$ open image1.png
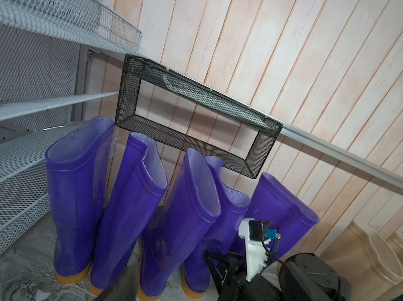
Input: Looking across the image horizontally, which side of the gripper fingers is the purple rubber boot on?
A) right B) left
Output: B
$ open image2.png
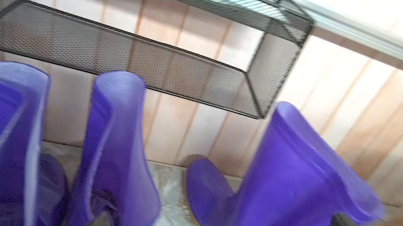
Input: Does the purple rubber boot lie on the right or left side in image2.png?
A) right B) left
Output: A
